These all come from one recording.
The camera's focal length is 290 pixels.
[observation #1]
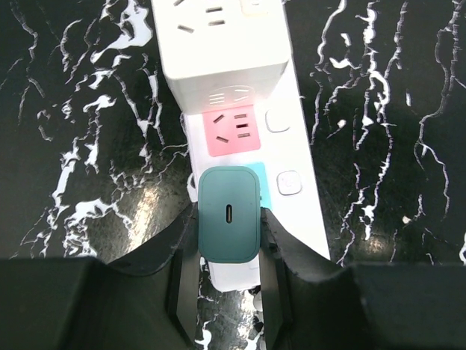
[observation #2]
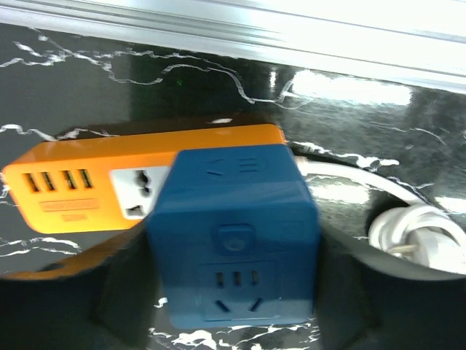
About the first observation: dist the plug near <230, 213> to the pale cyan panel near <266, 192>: 5.5 centimetres
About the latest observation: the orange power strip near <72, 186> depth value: 16.0 centimetres
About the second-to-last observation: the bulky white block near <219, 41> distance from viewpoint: 13.1 centimetres
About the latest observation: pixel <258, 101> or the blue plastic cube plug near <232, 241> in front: the blue plastic cube plug near <232, 241>
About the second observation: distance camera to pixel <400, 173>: 18.8 centimetres
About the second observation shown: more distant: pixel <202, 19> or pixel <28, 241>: pixel <28, 241>
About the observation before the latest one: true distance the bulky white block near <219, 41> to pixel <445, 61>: 21.1 centimetres
